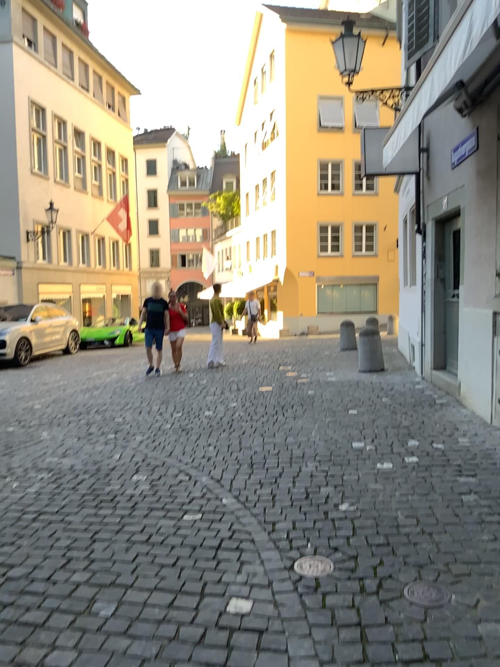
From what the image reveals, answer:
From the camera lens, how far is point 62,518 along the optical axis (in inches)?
122

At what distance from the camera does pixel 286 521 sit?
3.06 meters

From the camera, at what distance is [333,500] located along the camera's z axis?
331cm

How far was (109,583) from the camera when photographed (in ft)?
7.86

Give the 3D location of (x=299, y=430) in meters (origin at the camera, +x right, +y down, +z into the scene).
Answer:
(0.45, 0.92, 4.95)

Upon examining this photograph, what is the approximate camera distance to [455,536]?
2.74 meters

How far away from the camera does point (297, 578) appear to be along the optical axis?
8.04 ft

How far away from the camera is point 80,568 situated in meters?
2.53

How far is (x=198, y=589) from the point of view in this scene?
2365 mm

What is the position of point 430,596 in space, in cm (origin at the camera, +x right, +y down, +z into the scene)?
(73, 109, 224)

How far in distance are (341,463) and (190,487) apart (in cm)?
110

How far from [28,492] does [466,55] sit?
3.51 m

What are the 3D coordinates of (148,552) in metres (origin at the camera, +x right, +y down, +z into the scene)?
(-0.49, 1.09, 2.69)

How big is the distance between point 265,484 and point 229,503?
371mm

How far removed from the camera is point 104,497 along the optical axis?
11.2 ft

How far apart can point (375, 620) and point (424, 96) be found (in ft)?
10.5
